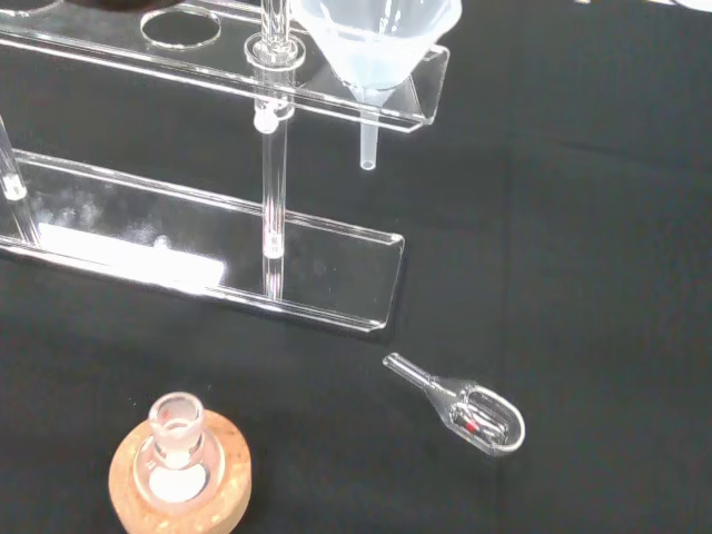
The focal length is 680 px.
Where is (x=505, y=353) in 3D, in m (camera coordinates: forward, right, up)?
(0.505, 0.109, -0.063)

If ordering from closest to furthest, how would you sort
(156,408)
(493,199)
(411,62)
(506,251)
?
(156,408) < (411,62) < (506,251) < (493,199)

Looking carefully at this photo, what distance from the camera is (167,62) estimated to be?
36.0 cm

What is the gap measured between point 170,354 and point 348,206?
20.1cm

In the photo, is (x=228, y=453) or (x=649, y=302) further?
(x=649, y=302)

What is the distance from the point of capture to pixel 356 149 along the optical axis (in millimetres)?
635

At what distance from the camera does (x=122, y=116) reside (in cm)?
62.7

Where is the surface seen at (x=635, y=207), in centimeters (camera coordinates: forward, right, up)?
(62.6, 25.3, 5.6)

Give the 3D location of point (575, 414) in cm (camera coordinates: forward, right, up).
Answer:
(47.9, 15.2, -10.3)

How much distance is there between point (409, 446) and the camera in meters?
0.449

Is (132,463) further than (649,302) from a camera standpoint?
No

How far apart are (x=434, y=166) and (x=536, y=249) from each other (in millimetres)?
126

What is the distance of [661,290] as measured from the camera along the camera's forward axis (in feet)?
1.850

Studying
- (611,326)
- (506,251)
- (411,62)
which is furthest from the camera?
(506,251)

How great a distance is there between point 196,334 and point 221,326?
19mm

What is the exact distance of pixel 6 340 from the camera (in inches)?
18.36

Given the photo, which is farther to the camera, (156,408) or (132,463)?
(132,463)

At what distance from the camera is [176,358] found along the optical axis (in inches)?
18.56

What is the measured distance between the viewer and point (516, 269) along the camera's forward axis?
0.560 metres

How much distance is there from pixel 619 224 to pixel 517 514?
0.973 feet

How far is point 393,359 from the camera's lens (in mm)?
487

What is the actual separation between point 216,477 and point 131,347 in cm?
13.1

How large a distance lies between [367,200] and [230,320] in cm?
17.1
